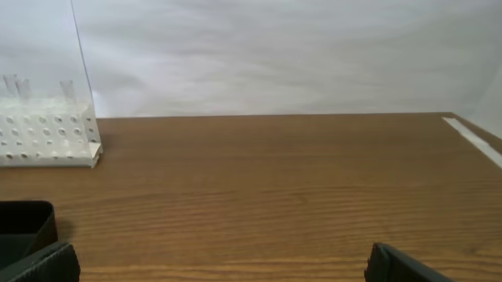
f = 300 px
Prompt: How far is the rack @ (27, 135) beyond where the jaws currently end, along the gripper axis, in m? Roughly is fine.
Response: 0.33 metres

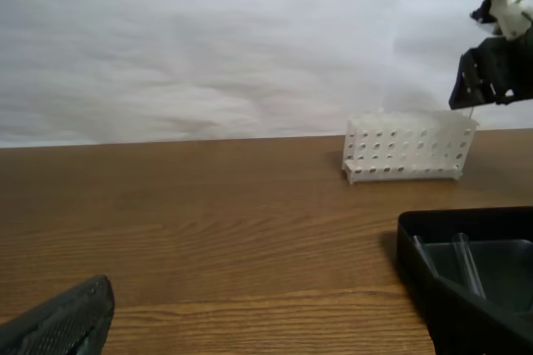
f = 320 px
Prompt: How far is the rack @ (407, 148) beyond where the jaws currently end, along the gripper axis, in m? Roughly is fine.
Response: 0.38 metres

